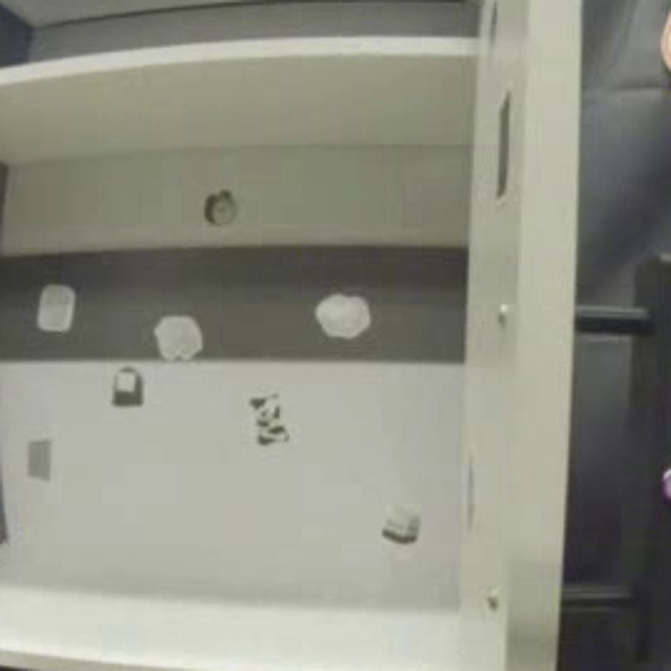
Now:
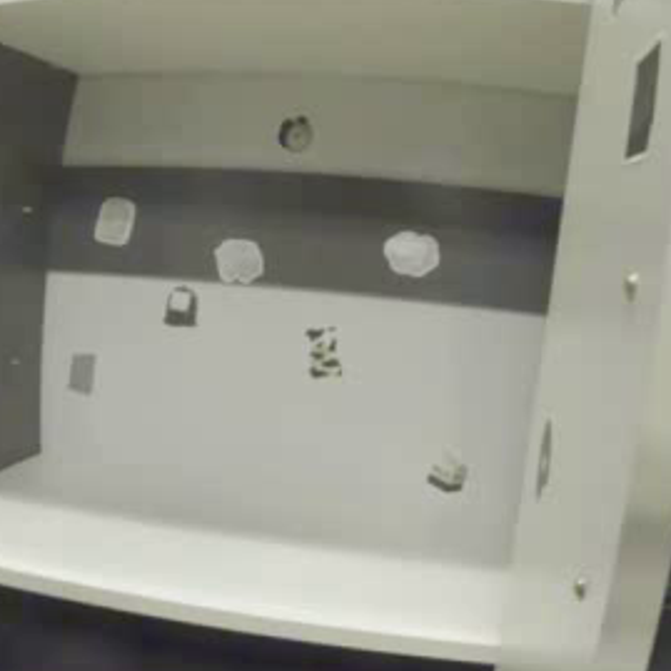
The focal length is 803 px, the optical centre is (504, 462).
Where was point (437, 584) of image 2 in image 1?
[397, 631]
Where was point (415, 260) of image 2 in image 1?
[347, 322]
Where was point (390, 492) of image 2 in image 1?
[347, 549]
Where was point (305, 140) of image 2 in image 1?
[230, 214]
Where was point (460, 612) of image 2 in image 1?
[421, 654]
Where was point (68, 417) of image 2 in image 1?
[31, 503]
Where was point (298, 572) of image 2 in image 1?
[263, 630]
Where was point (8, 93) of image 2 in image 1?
out of view
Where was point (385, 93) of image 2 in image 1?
[299, 160]
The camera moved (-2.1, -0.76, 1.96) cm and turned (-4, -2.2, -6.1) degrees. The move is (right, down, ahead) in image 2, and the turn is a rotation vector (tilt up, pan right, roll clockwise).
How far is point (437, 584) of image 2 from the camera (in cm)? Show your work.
In image 1: (397, 631)
Lens distortion: too large to triangulate
Depth ≈ 60.6 cm
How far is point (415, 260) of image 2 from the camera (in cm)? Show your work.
In image 1: (347, 322)
Lens distortion: too large to triangulate
Depth ≈ 69.6 cm
